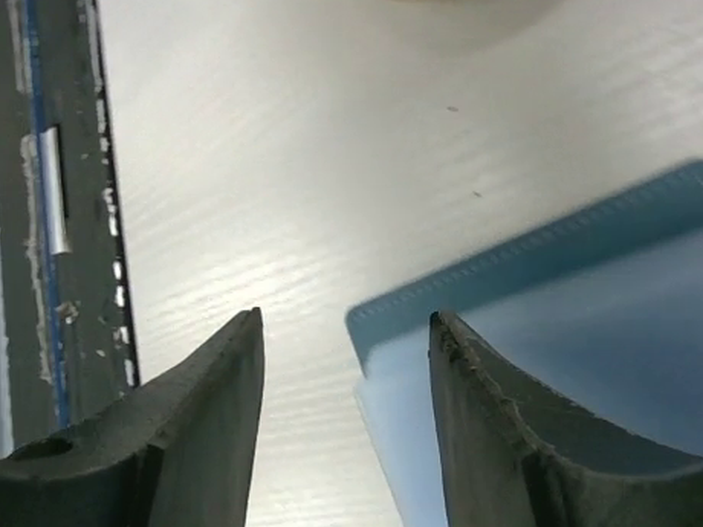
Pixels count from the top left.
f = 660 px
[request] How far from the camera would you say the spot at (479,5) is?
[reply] 18.2 centimeters
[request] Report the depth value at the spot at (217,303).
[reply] 24.9 centimeters
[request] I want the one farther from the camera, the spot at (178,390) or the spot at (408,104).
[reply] the spot at (408,104)
